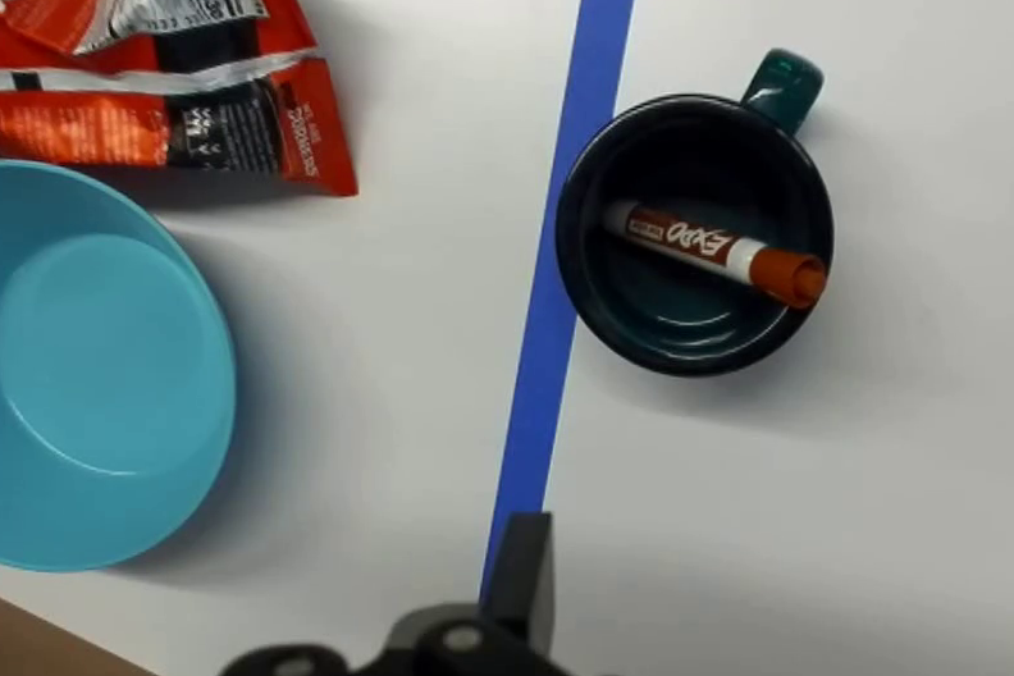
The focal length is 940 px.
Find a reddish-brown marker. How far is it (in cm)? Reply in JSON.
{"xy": [785, 274], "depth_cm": 33.4}
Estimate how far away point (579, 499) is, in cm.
46.4
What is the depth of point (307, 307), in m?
0.449
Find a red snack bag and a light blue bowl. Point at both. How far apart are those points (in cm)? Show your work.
Red snack bag: pixel (152, 72), depth: about 38.8 cm
Light blue bowl: pixel (33, 357), depth: about 45.7 cm
Offset in the image plane: about 14.5 cm
Depth offset = 45.7 - 38.8 = 6.9 cm
Total distance = sqrt(offset in the image plane^2 + depth offset^2) = sqrt(14.5^2 + 6.9^2) = 16.1 cm
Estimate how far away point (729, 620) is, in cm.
47.5
